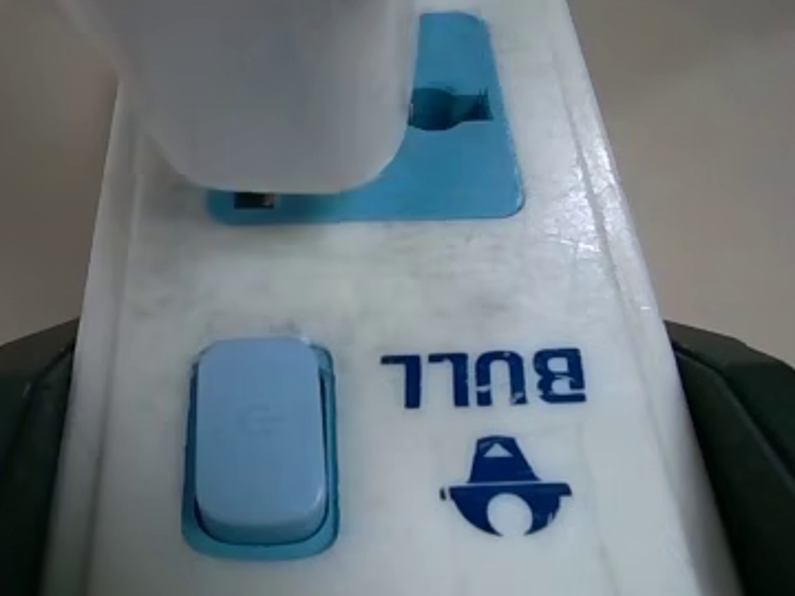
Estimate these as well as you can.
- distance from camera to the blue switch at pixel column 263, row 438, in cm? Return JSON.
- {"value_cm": 7.5}
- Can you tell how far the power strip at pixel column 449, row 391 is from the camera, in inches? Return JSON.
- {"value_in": 3.1}
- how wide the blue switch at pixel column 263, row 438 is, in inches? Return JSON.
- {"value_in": 0.5}
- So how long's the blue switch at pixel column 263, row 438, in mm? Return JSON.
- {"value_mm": 18}
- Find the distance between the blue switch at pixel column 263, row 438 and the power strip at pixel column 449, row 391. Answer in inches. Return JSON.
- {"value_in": 0.7}
